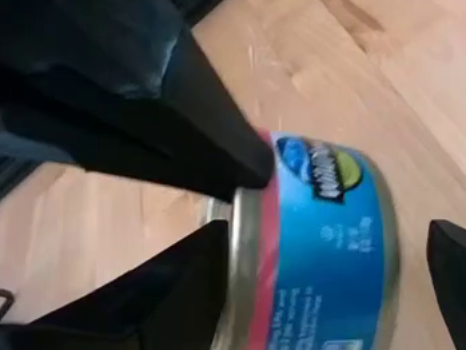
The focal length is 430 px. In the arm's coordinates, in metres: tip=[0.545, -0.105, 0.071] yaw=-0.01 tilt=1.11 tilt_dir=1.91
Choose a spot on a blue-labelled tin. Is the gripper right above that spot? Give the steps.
Blue-labelled tin: at (322, 250)
Going straight down, the gripper lands at: (333, 237)
Offset right in the picture ≈ 0.003 m
Offset up in the picture ≈ -0.009 m
Picture right, in the arm's axes = (cos(yaw), sin(yaw)) = (cos(-0.01), sin(-0.01)) = (1.000, -0.010)
Picture up, in the arm's axes = (-sin(yaw), cos(yaw)) = (0.010, 1.000)
Move = offset right × picture right + offset up × picture up = 0.003 × (1.000, -0.010) + (-0.009) × (0.010, 1.000) = (0.003, -0.009) m
Goal = tip + move = (0.545, -0.105) + (0.003, -0.009) = (0.548, -0.114) m
Length of the move = √(0.003² + (-0.009)²) = 0.009 m
Lined up (within 0.02 m)? 0.009 < 0.02, so yes
